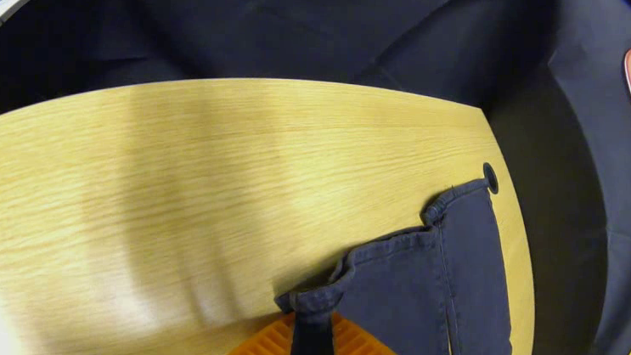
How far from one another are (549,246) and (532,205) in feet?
0.368

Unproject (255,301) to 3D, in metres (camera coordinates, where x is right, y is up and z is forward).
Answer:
(-0.033, -0.075, 0.129)

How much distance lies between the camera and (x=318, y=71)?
0.614 m

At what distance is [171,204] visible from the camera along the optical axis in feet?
0.403

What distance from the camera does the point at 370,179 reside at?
0.209 meters

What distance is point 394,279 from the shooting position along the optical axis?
18.2 centimetres

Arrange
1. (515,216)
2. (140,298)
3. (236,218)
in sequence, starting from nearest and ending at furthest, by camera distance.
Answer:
1. (140,298)
2. (236,218)
3. (515,216)

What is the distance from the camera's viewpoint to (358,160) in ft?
0.682

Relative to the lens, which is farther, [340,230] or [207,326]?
[340,230]

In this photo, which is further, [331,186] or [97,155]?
[331,186]

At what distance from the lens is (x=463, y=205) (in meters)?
0.277

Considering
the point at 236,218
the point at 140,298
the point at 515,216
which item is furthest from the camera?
the point at 515,216

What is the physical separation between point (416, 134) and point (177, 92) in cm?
23.3

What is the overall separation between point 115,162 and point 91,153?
0.016 meters

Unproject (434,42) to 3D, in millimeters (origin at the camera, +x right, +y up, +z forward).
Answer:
(256, 347, 491)

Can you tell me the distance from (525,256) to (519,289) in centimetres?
9.4

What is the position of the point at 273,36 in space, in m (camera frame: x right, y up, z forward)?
(-0.087, 0.345, 0.503)

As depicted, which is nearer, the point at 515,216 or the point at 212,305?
the point at 212,305

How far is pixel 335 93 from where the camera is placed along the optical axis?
8.61 inches

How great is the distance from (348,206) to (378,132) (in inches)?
3.53

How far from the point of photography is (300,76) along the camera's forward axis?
62.8 centimetres

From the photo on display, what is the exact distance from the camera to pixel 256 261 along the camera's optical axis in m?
0.138

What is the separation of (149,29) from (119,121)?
559 mm
